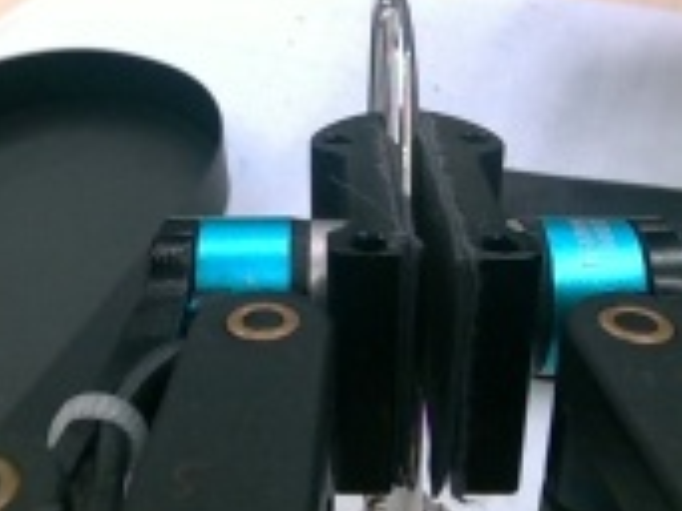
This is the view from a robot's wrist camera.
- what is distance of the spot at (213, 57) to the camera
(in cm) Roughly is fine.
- 45 cm.
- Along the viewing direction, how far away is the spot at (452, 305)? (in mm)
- 84 mm.
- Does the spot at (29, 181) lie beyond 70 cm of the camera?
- Nope.
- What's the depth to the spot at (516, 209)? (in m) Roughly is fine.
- 0.33 m.
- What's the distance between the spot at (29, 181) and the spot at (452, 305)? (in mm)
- 328 mm.
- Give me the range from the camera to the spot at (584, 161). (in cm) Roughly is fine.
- 38 cm.
